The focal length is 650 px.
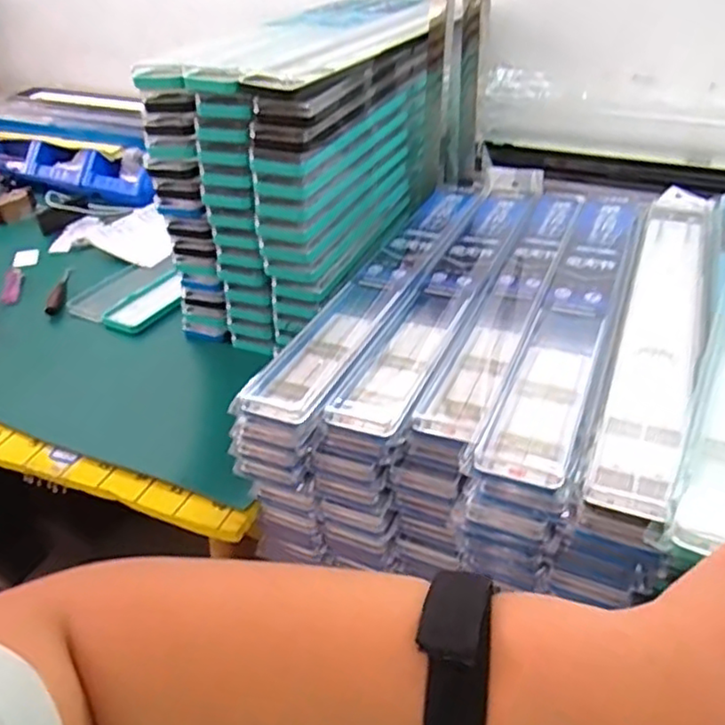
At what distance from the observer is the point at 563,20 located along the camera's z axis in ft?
2.746

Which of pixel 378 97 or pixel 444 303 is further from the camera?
pixel 378 97

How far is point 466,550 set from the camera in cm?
45.6

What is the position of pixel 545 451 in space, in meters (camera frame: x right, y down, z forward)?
(0.115, 0.056, 0.410)

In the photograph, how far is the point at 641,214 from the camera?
665 millimetres

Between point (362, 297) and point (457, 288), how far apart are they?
0.087 metres

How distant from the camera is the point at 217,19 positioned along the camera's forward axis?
49.48 inches

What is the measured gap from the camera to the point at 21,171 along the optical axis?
1.181 meters

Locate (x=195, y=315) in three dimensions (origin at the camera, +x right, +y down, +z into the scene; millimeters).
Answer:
(-191, -53, 746)

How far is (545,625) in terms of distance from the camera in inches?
9.18

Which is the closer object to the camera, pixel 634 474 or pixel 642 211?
pixel 634 474

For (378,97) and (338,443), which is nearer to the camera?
(338,443)

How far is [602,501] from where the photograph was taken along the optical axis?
1.241 ft

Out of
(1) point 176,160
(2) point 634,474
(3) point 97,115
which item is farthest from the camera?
(3) point 97,115

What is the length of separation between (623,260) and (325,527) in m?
0.350

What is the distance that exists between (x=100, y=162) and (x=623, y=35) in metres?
0.833

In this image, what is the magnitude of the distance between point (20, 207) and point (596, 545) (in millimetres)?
1052

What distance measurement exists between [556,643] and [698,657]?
0.050 m

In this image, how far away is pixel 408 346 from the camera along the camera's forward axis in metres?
0.538

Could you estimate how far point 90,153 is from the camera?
1.124 m

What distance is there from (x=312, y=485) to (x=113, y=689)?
0.263 meters

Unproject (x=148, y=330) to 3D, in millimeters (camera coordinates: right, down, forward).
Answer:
(-253, -38, 773)

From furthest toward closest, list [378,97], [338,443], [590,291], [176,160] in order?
[378,97], [176,160], [590,291], [338,443]
